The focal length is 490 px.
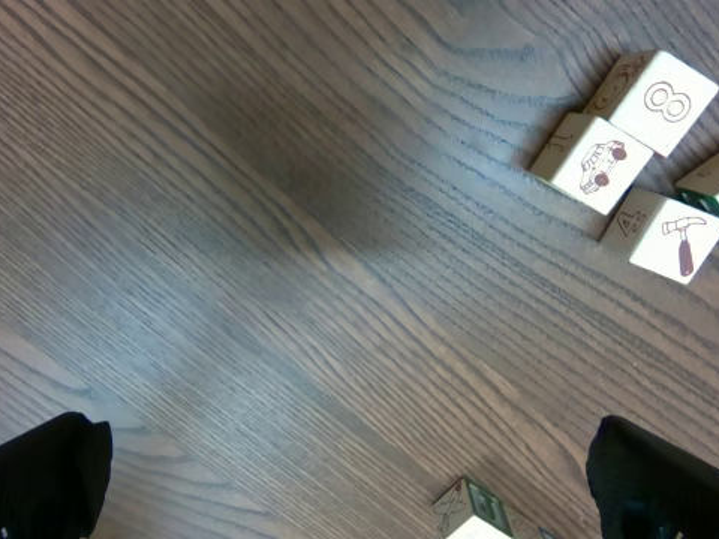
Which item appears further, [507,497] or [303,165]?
[507,497]

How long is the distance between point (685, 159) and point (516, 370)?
130 mm

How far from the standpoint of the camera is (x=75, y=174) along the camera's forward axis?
228mm

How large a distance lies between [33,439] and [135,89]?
185 millimetres

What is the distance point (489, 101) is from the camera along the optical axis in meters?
0.221

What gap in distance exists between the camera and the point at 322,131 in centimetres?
22.4

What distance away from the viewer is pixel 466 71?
217mm

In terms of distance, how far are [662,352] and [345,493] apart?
196mm

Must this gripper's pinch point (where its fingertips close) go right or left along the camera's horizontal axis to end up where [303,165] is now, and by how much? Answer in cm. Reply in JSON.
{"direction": "left", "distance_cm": 2.0}

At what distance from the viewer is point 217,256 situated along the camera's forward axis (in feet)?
0.799

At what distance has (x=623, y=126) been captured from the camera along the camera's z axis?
0.644ft

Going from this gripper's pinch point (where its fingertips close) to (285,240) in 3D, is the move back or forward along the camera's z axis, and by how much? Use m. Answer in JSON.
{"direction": "forward", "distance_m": 0.146}

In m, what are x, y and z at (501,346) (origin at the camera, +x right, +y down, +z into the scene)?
(0.075, 0.041, 0.264)

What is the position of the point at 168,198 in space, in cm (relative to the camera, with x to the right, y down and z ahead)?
(-9.4, -3.5, 23.3)

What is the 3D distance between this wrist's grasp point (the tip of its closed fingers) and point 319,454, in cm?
20.7

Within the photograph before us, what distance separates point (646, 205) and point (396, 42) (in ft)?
0.425

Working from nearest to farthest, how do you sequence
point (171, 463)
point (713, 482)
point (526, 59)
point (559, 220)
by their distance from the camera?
point (713, 482), point (526, 59), point (559, 220), point (171, 463)

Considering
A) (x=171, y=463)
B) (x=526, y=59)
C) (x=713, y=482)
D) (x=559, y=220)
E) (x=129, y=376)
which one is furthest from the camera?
(x=171, y=463)

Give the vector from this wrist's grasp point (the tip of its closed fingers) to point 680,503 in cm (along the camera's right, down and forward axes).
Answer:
(5.3, 0.0, -2.3)

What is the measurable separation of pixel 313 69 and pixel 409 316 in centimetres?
12.9

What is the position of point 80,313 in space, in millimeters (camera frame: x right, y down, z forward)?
(-151, 24, 253)

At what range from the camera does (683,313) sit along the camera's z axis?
25.9 centimetres

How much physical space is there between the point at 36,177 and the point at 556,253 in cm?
25.9

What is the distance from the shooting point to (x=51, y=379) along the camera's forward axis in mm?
267

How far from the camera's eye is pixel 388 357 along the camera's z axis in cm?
26.5

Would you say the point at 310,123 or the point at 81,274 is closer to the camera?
the point at 310,123

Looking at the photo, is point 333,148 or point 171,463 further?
point 171,463
